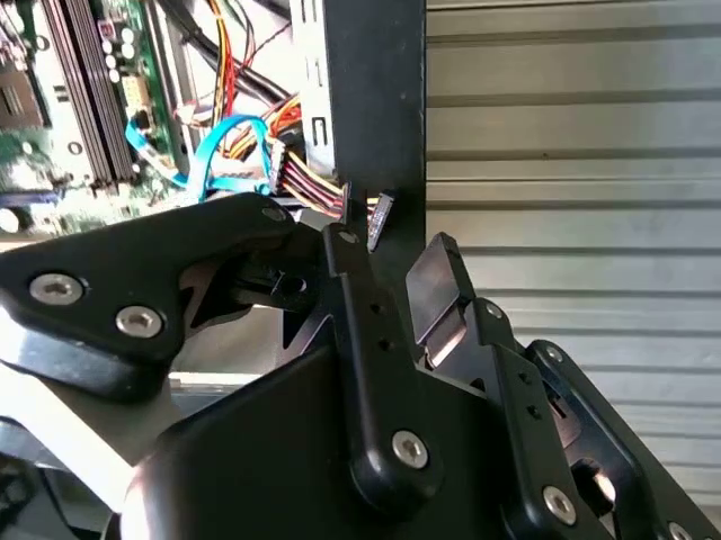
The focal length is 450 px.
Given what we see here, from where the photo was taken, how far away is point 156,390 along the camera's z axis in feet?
0.226

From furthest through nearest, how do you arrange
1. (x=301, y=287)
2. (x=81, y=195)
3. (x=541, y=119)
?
1. (x=81, y=195)
2. (x=541, y=119)
3. (x=301, y=287)

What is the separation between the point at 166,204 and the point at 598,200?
351mm

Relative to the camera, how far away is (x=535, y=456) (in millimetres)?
76

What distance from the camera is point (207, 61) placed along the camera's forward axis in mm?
282

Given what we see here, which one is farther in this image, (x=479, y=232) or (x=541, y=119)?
(x=479, y=232)

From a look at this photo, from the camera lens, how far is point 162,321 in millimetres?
71

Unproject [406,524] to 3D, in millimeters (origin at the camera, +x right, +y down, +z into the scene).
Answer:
(7, 36, 62)

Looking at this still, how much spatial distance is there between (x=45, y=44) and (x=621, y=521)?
1.395 feet

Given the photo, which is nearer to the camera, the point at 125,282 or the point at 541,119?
the point at 125,282

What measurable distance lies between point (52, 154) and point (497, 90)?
0.356 meters

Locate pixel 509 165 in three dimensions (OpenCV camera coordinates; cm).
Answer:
(11.8, -8.0, 34.7)

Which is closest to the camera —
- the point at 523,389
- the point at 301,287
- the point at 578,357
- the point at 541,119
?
the point at 523,389

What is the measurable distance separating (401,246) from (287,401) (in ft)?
0.427

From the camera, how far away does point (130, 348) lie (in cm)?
6.4

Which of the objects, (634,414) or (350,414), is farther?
(634,414)

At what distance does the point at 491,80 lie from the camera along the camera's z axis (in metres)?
0.323

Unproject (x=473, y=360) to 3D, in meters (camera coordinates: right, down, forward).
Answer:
(0.027, 0.022, 0.104)

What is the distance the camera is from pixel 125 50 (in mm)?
313

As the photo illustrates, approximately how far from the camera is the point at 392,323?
0.089 meters

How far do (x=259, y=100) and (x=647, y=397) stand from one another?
1.440 feet

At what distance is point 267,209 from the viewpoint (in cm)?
11.1
